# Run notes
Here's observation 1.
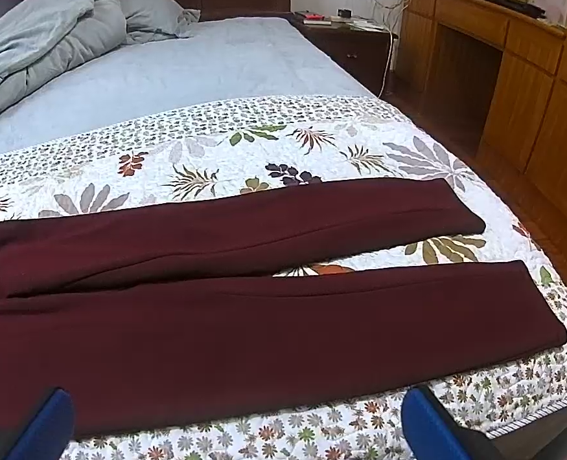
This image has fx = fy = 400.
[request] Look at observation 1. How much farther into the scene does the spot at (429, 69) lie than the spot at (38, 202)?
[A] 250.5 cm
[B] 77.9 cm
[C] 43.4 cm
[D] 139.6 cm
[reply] [D] 139.6 cm
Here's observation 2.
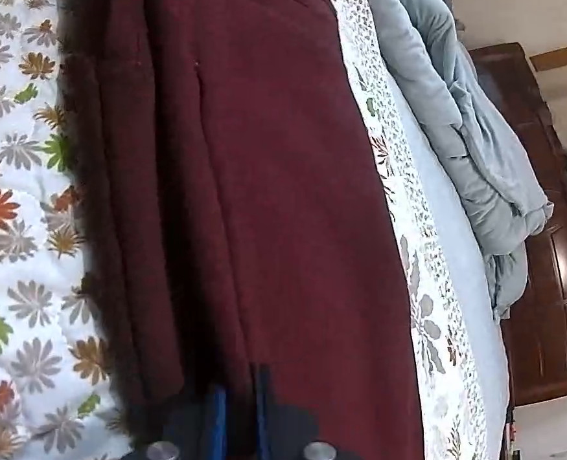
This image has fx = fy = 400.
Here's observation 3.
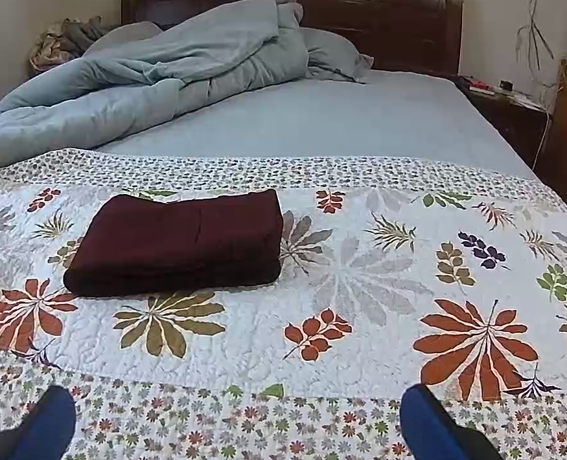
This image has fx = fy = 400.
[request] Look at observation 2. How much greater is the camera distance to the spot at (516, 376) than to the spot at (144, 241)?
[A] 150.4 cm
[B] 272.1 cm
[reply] [A] 150.4 cm
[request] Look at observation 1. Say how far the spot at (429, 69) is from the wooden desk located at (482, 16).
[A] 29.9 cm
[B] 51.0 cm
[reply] [B] 51.0 cm
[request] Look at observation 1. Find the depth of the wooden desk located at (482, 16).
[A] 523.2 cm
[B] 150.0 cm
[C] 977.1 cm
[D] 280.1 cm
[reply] [B] 150.0 cm
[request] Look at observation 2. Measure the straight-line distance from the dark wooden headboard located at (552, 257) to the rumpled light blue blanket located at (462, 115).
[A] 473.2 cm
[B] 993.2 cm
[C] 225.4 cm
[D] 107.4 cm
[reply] [D] 107.4 cm
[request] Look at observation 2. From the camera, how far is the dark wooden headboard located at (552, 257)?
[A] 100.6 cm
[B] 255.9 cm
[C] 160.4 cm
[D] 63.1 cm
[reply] [C] 160.4 cm
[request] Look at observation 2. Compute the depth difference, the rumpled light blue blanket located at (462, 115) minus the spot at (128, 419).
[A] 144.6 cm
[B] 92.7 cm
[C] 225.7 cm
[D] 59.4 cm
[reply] [B] 92.7 cm
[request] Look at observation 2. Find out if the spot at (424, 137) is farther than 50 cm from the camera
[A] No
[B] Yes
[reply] [B] Yes
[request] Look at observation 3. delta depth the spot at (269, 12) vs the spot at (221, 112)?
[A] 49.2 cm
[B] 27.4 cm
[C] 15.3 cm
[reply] [B] 27.4 cm
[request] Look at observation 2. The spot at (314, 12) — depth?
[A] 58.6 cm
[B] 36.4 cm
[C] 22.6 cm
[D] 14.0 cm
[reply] [C] 22.6 cm
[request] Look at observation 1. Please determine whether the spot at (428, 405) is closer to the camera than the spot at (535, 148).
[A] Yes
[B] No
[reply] [A] Yes
